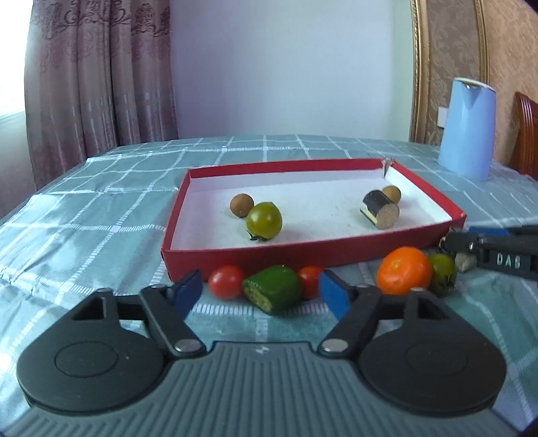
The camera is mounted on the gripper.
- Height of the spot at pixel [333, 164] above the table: 1.0 inches.
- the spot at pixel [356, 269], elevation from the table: 0.0 inches.
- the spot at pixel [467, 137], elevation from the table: 3.5 inches.
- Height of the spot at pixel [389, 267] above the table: 1.1 inches.
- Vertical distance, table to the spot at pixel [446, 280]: 0.8 inches.
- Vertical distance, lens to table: 5.6 inches.
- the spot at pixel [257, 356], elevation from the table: 3.2 inches.
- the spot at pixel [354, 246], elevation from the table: 0.8 inches.
